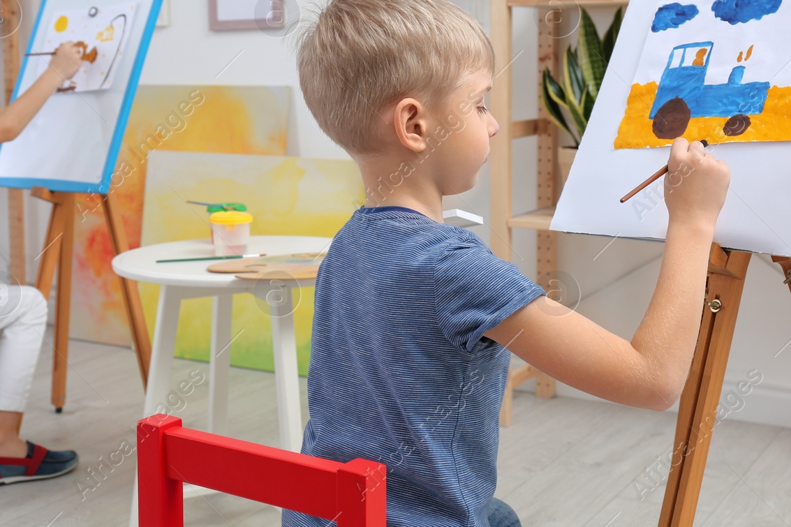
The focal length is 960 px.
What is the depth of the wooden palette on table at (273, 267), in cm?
183.1
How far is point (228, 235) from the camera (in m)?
2.068
